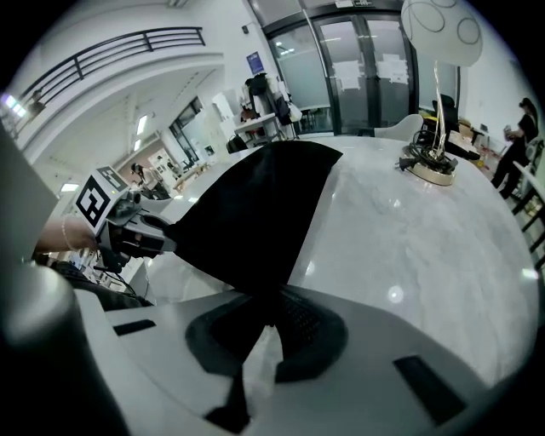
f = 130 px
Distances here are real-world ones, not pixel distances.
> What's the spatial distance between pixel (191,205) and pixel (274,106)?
259.8 cm
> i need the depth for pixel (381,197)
17.6 cm
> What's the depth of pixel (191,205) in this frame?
38.7 cm
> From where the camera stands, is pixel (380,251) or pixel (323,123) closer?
pixel (380,251)
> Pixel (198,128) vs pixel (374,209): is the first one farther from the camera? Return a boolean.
true
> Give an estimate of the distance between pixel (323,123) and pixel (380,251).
326.1 cm
